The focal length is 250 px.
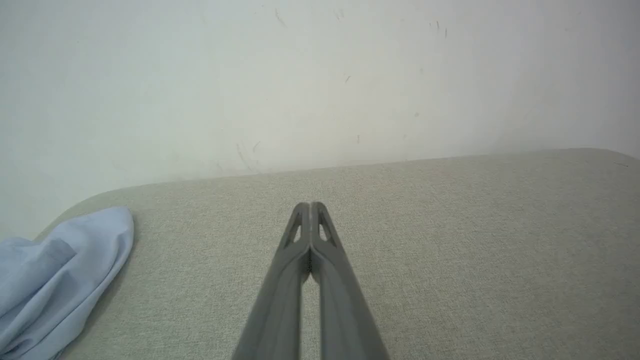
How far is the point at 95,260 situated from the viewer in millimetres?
245

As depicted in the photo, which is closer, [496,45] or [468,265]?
[468,265]

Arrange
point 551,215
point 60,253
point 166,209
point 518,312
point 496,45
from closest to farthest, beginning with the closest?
point 518,312
point 60,253
point 551,215
point 166,209
point 496,45

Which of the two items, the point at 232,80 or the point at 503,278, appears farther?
the point at 232,80

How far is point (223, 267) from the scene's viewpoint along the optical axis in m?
0.255

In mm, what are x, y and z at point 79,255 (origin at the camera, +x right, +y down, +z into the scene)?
(-237, 80, 235)

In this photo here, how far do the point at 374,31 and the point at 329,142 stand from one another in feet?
0.768

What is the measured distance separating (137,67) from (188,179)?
252mm

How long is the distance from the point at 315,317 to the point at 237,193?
0.232 metres

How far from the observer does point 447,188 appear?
1.160 ft

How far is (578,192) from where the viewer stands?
33.3 centimetres

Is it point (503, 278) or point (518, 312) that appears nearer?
point (518, 312)

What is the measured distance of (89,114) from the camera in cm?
47.3

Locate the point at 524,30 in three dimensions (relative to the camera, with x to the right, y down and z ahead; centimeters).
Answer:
(39.6, -27.8, 44.6)

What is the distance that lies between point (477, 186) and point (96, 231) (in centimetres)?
50.8

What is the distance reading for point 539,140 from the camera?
598 millimetres

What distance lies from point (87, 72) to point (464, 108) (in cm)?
75.1

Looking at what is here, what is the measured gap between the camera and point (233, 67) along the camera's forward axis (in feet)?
1.477

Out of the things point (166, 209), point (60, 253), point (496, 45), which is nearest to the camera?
point (60, 253)

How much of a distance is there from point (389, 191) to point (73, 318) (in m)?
0.365

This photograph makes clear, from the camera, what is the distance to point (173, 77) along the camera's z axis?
0.451 metres

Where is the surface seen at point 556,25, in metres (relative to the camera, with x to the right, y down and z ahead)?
(0.465, -0.291, 0.444)

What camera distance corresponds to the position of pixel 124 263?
0.890 feet
